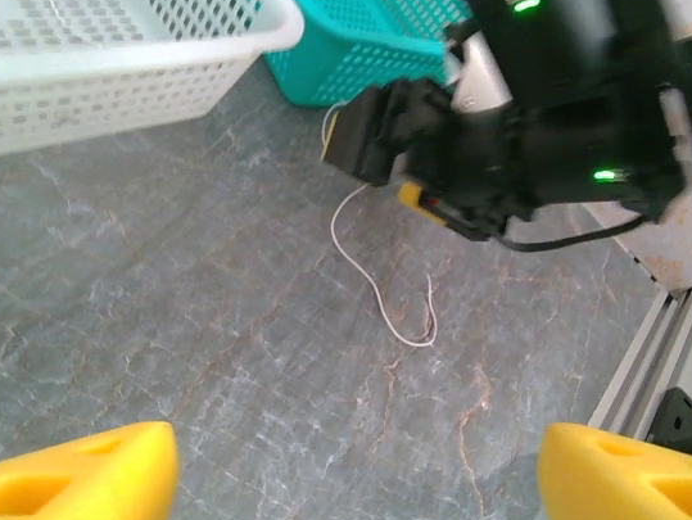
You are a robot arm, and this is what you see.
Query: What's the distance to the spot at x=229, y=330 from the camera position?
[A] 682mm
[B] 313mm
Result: B
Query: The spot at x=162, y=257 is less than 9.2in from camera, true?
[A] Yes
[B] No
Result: B
